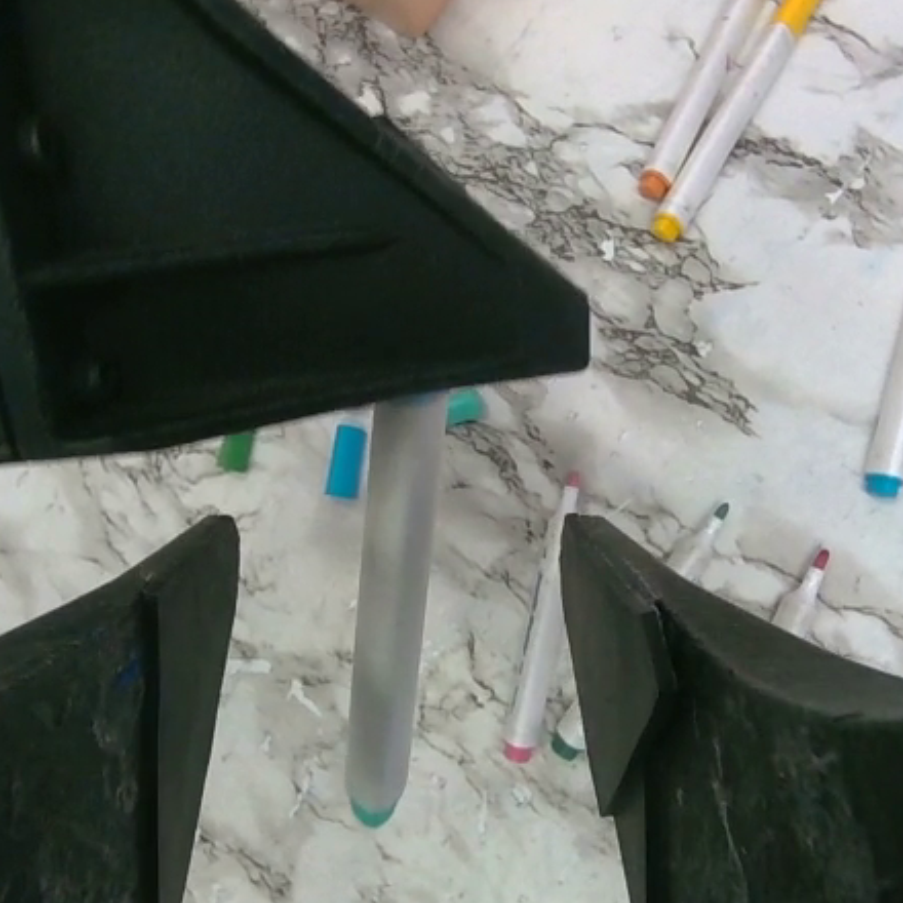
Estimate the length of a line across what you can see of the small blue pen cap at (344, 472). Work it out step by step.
Physical size: about 3.1 cm
Edges: (340, 498), (353, 425)
Size in pixels = sqrt((353 - 340)^2 + (498 - 425)^2) = 74 px
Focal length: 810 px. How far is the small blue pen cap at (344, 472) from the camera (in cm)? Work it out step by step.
Distance from the camera = focal length * physical size / size in pixels = 810 * 3.1 / 74 = 33.9 cm
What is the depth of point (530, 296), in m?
0.122
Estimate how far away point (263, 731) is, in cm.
34.1
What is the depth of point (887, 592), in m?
0.283
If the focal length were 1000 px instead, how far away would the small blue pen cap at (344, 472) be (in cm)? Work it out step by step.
Distance from the camera = focal length * physical size / size in pixels = 1000 * 3.1 / 74 = 41.9 cm
